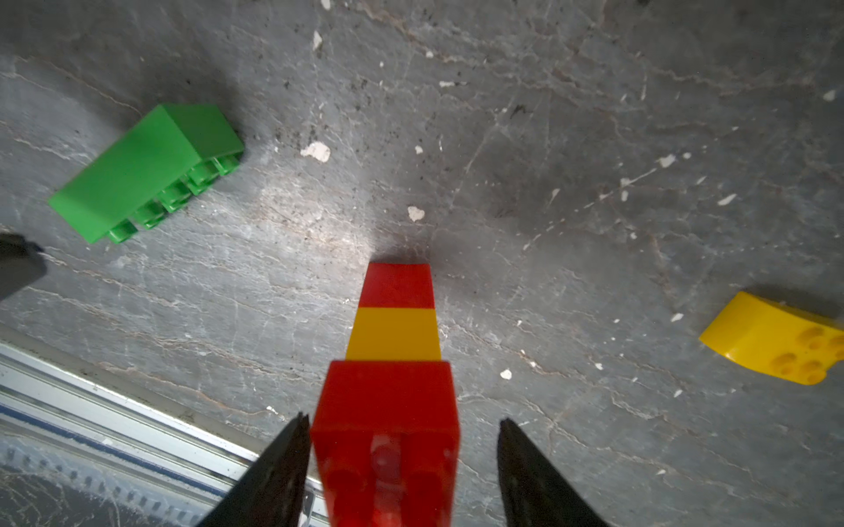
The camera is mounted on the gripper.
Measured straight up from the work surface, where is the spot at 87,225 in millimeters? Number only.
29

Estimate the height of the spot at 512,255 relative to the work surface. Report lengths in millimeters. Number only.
0

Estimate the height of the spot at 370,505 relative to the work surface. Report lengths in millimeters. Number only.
94

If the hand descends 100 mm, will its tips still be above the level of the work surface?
Nope.

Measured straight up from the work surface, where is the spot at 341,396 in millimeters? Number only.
80

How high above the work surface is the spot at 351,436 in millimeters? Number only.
90

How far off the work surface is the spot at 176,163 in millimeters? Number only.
30

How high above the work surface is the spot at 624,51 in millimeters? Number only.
0

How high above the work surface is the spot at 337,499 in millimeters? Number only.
94

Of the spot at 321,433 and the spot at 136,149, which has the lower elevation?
spot at 136,149

